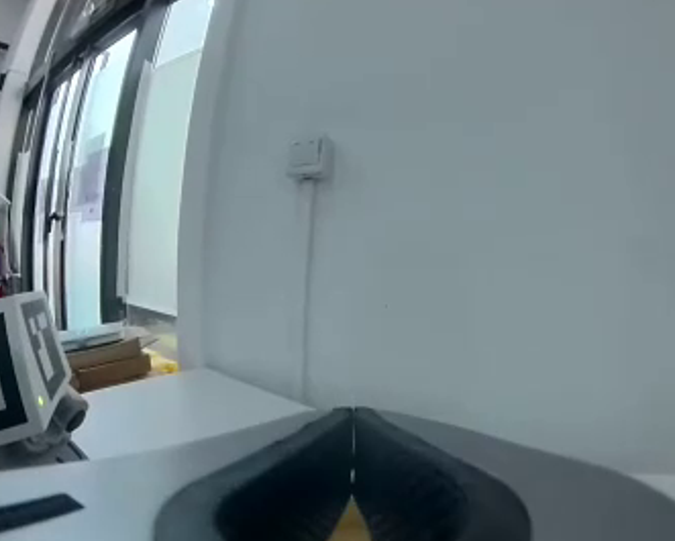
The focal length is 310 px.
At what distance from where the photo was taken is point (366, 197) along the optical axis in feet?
1.917

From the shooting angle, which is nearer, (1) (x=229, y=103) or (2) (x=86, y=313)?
(1) (x=229, y=103)

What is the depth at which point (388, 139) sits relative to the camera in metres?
0.560

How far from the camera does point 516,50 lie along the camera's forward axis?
0.447 meters

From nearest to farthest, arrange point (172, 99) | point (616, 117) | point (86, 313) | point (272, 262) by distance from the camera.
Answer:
point (616, 117), point (272, 262), point (172, 99), point (86, 313)

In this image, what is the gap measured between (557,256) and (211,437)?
2.162ft

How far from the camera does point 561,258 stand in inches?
17.51

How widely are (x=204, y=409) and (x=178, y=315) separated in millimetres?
305

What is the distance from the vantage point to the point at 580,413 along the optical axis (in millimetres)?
427

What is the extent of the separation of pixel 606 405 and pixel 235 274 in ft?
2.650

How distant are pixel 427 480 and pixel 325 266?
55.3cm

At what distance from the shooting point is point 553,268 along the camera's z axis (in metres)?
0.451

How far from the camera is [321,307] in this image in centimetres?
62.9

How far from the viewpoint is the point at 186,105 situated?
1239mm

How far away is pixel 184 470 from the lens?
357 mm

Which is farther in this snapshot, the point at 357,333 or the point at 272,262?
the point at 272,262

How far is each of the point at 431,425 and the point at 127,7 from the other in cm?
269.2

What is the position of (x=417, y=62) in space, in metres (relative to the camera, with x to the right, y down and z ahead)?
(0.155, -0.417, 0.527)

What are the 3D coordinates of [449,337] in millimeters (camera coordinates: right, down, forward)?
(201, 123, 526)

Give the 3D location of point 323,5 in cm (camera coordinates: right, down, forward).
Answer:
(-4.4, -63.9, 59.8)

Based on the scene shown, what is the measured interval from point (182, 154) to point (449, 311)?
129.1cm

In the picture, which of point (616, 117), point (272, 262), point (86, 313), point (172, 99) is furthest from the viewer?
point (86, 313)

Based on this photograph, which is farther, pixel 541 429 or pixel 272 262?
pixel 272 262
